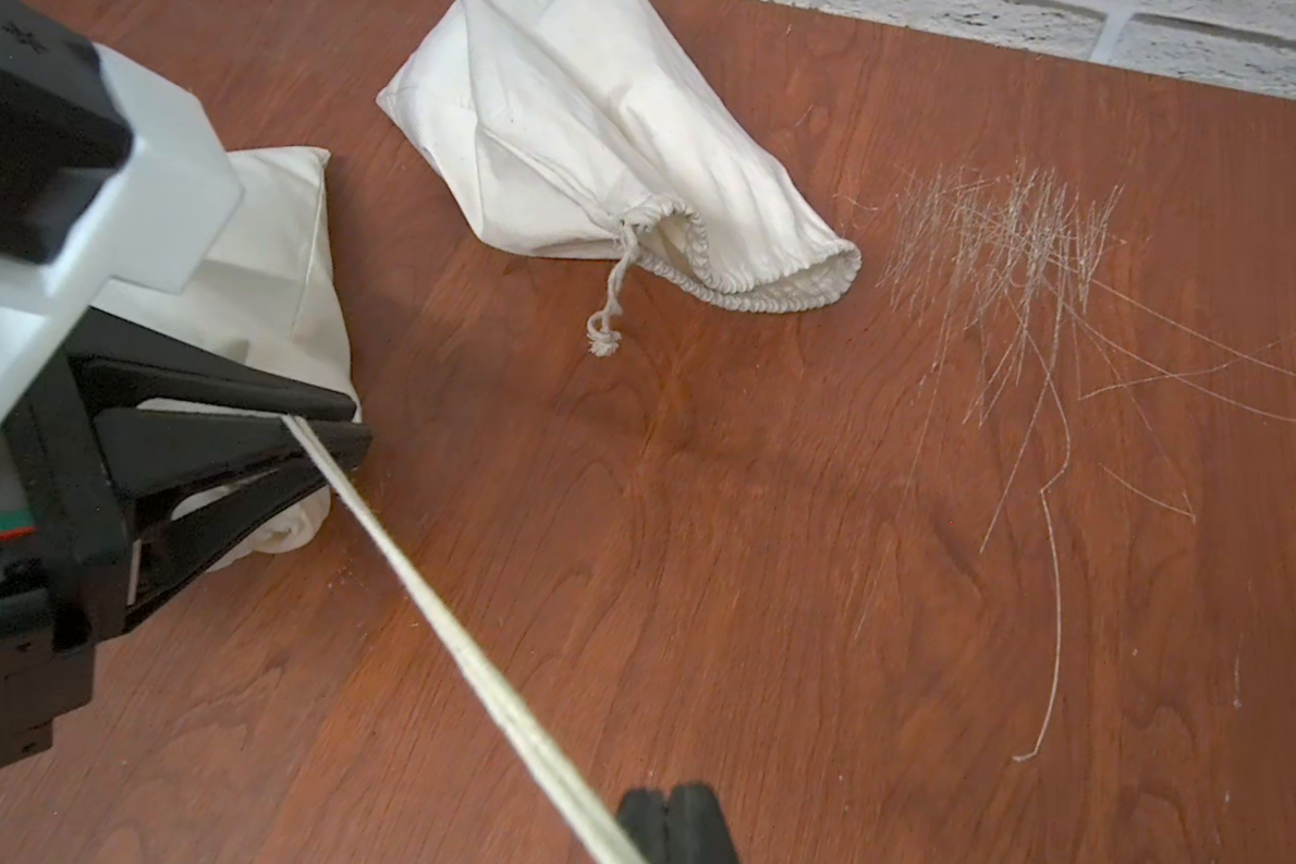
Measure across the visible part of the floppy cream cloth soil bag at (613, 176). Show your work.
Physical span ≈ 13.1 cm
Edges: (522, 253), (713, 93)
Apparent span = √((713 - 522)² + (253 - 93)²) = 249 px
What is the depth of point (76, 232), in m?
0.132
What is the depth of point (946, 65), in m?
0.502
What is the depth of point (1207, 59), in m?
0.493
